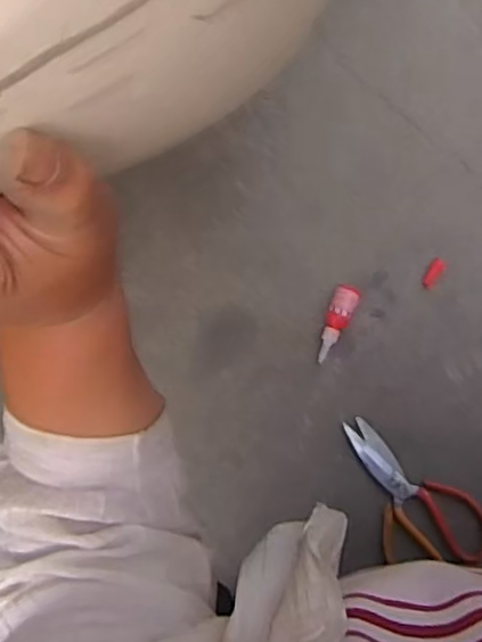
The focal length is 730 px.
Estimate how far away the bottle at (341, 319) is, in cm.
80.0
